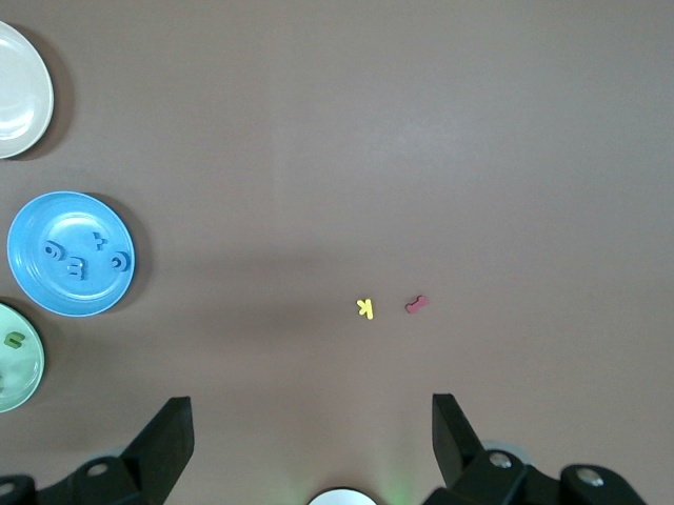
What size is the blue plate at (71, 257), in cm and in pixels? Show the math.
True size: about 19.3 cm
Edges: (7, 254), (134, 254)
Size in pixels = 134 - 7 = 127 px
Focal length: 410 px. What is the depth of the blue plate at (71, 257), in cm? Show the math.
Distance = focal length * true size / size in pixels = 410 * 19.3 / 127 = 62.3 cm
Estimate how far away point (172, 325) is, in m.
0.670
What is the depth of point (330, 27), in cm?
59.2
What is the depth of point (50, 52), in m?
0.603
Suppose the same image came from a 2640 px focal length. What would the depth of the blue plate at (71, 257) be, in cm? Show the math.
Distance = focal length * true size / size in pixels = 2640 * 19.3 / 127 = 401.2 cm
